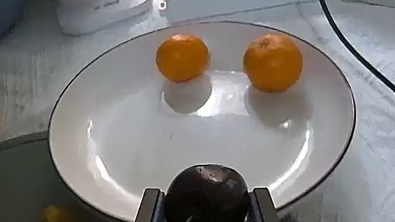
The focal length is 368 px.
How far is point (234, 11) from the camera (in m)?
0.342
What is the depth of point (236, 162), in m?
0.201
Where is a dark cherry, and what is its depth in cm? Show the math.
Position in the image: (206, 200)
Endpoints: (165, 202), (249, 202)
Span in pixels = 249 - 165 = 84 px
Physical span ~ 2.7 cm
Depth = focal length * physical span / span in pixels = 368 * 2.7 / 84 = 11.8 cm
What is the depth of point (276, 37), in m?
0.233
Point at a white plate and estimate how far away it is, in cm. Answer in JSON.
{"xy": [90, 189], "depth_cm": 17.4}
